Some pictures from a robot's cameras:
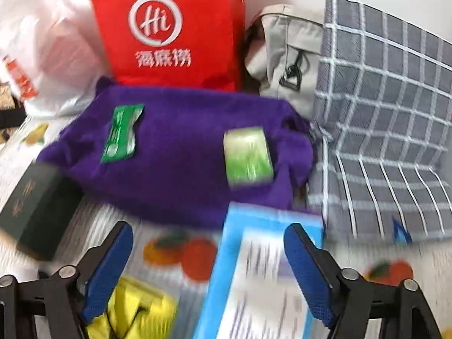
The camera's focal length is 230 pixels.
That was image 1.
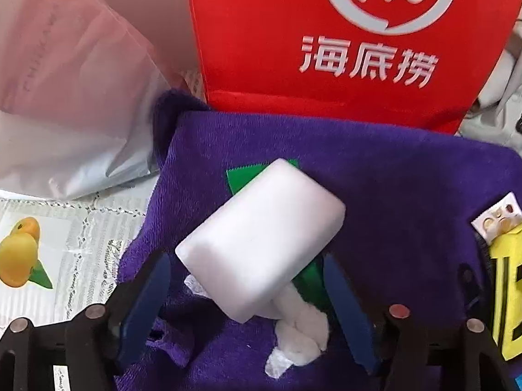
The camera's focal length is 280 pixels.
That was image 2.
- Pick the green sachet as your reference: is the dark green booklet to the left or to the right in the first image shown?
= left
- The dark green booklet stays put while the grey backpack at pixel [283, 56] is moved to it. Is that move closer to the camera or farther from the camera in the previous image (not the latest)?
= closer
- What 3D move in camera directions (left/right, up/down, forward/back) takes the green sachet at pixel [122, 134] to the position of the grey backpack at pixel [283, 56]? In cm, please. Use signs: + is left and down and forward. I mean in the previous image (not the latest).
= [-24.7, -11.4, -3.8]
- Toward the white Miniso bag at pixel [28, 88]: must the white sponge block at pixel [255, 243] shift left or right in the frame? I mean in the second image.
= left
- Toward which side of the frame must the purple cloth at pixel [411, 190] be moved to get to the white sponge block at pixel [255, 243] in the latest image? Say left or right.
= left
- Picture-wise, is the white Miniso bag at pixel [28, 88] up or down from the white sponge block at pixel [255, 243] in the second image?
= up
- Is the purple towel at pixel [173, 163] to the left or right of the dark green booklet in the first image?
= right
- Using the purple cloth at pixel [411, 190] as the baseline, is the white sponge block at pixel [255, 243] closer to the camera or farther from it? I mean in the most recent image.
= closer
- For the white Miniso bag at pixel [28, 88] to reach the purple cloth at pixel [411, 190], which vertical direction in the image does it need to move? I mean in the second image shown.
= down
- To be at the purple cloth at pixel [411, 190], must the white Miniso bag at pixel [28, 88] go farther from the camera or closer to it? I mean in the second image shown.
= farther
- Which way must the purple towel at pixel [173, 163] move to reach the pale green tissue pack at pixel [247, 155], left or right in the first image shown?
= right
